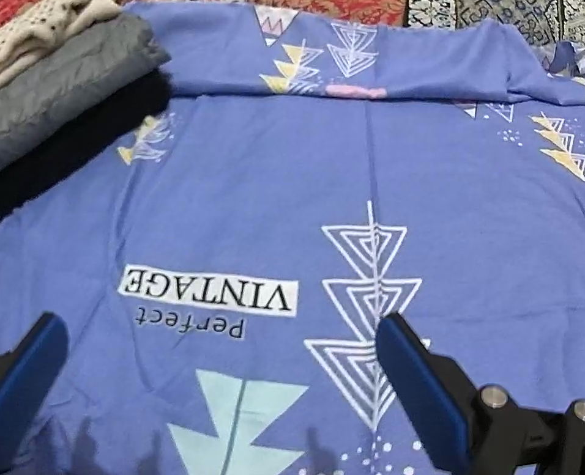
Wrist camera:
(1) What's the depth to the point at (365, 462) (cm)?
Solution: It's 22.3 centimetres away.
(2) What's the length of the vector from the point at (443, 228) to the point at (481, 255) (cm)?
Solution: About 4.9 centimetres.
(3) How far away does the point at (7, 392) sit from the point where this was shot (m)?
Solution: 0.064 metres.
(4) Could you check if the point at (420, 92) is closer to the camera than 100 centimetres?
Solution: Yes
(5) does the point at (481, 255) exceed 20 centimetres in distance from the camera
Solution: Yes
